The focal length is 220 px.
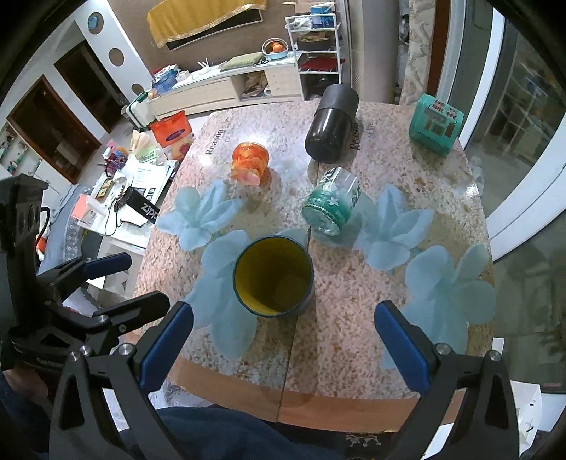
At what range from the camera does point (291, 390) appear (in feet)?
0.797

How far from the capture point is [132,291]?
1199 mm

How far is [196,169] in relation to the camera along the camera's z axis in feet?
1.434

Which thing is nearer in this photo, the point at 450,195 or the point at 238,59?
the point at 450,195

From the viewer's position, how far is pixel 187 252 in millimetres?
358

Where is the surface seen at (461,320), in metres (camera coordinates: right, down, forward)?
(0.261, 0.118, 0.224)

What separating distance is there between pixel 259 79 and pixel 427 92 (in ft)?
4.651

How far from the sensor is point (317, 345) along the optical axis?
262mm

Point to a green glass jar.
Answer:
[330,205]

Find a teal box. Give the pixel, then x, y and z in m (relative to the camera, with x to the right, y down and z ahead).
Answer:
(435, 124), at (0.265, -0.205, 0.273)

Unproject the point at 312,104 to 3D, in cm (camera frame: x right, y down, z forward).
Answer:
(6.8, -33.0, 45.3)

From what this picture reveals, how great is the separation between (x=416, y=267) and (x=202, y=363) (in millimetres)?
351

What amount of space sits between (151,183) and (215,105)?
4.571 feet

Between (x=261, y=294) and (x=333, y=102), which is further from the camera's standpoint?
(x=333, y=102)

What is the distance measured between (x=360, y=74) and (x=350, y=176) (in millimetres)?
1464

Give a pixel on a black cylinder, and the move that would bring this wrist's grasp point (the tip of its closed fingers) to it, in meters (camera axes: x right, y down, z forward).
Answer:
(330, 124), offset (0.076, -0.232, 0.192)

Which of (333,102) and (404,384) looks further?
(333,102)

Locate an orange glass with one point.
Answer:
(249,164)

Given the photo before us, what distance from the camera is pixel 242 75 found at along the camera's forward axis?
151.6 cm

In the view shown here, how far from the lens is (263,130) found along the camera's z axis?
1.449 feet

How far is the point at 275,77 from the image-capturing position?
1.382 metres
